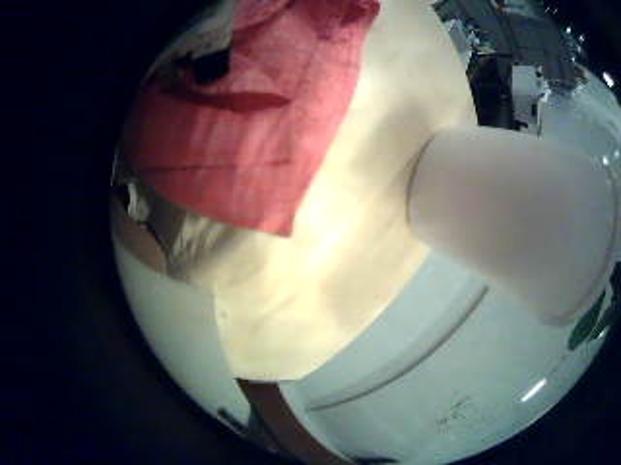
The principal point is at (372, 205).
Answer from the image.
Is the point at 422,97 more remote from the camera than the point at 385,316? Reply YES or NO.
NO.
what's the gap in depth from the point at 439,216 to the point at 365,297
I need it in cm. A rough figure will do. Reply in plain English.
6 centimetres more distance.
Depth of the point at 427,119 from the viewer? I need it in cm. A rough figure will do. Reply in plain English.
13 centimetres, roughly.
